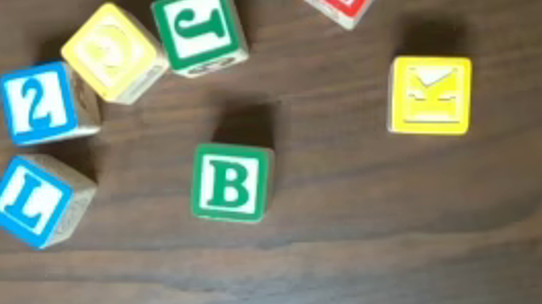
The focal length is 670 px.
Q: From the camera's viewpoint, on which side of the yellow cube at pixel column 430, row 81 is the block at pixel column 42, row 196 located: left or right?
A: left
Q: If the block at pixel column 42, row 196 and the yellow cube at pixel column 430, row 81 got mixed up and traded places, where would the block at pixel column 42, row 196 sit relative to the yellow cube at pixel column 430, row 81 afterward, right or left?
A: right
